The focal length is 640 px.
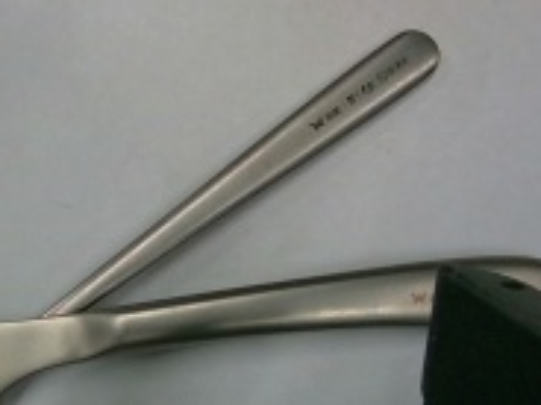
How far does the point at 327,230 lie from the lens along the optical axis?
0.159m

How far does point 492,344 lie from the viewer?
0.076 metres

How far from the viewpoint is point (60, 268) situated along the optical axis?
0.478ft

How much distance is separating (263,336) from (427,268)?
0.042 meters

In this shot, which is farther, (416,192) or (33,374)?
(416,192)

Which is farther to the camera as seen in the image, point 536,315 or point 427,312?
point 427,312

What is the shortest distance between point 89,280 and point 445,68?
102 mm

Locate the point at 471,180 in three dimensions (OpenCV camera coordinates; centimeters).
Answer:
(4.7, -0.5, 16.7)

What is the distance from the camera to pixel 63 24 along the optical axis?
15.8cm

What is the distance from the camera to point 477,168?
168 millimetres

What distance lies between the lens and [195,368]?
14.6 centimetres

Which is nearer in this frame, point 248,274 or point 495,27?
point 248,274

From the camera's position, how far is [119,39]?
16.0 centimetres

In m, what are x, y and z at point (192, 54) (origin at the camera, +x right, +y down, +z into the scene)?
(-0.020, -0.037, 0.162)

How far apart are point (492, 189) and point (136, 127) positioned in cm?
8.7

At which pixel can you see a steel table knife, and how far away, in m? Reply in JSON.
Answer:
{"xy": [110, 336], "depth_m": 0.142}

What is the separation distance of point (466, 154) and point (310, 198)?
0.130 ft

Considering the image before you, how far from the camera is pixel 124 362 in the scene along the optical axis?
14.3cm
